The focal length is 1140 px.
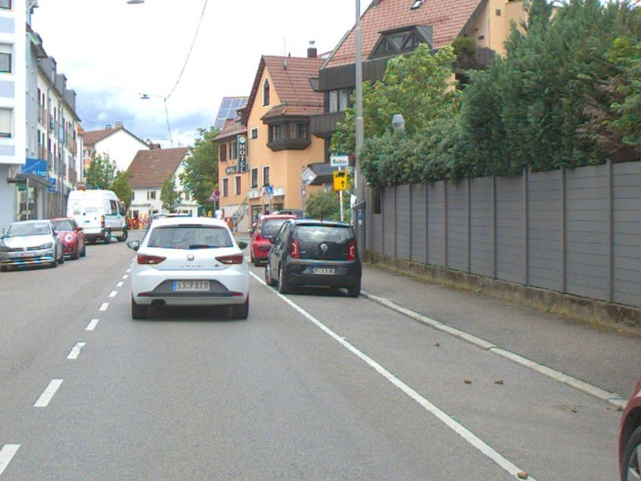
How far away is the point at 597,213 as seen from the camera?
649 inches

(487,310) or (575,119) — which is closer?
(575,119)

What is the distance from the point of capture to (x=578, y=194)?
1727 cm

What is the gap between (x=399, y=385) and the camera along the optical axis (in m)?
10.7

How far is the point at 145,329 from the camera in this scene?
606 inches

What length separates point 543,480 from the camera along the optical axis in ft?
23.1

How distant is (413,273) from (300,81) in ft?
169

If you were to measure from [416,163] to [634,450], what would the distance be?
20.9 metres

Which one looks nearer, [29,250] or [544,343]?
[544,343]

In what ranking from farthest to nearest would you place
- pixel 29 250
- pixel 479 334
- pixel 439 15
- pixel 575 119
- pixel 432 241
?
pixel 439 15 → pixel 29 250 → pixel 432 241 → pixel 575 119 → pixel 479 334

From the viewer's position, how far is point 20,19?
56390 millimetres

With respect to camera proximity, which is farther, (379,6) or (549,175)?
(379,6)

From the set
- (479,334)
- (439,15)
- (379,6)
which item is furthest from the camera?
(379,6)

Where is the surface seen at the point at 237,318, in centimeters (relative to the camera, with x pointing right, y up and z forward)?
(-123, -109, 1674)

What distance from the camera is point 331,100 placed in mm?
70287

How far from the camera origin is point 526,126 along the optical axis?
1841 cm

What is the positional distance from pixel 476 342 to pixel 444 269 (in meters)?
9.83

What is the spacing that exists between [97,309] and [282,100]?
193 feet

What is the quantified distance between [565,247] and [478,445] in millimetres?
9975

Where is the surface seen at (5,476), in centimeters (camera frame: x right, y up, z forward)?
(-188, -134, 674)

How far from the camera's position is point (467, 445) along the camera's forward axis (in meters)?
7.95

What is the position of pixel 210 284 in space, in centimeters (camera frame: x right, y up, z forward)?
(-153, -58, 1576)

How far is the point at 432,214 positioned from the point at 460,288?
354 centimetres
